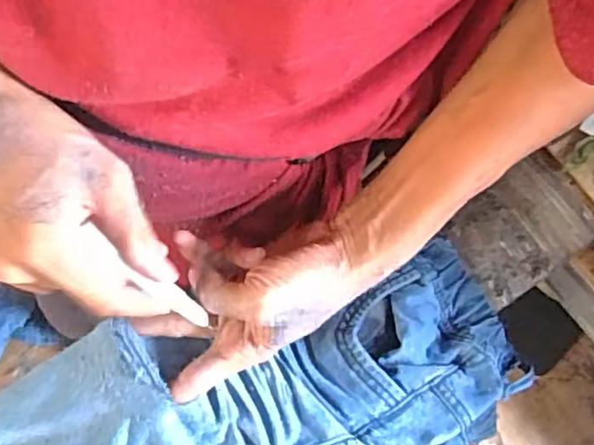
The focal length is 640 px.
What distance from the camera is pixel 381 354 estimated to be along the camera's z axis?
0.448m

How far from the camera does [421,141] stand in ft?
1.331

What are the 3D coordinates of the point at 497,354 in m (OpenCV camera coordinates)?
(0.151, 0.102, 0.473)

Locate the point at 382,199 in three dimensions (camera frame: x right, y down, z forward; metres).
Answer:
(0.053, -0.011, 0.402)

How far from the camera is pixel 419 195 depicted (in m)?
0.388

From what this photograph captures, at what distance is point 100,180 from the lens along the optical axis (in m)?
0.333

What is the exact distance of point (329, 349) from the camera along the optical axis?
0.448 m

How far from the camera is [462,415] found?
0.438 m

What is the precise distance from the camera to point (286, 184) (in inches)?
16.66

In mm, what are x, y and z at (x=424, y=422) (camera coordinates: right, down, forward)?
(90, 142, 435)

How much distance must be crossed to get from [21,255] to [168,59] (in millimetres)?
111

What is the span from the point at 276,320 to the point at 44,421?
6.74 inches

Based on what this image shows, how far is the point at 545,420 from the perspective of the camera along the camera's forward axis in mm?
1292

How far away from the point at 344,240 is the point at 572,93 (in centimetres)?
14.8

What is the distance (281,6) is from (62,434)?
0.969 ft

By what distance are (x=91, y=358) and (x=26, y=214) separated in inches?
5.53

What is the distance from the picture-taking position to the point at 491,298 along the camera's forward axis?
0.495m
